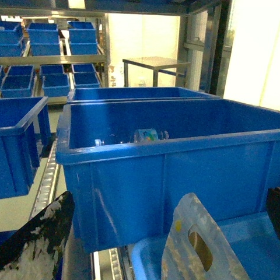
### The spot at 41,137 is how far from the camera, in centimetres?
78.6 centimetres

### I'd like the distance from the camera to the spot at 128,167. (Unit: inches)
12.2 inches

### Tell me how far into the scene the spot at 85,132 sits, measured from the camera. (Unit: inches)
24.3 inches

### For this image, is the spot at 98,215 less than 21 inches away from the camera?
Yes

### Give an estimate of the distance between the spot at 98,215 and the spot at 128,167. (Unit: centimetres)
8.1 centimetres

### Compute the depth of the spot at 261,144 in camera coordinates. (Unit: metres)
0.363 metres

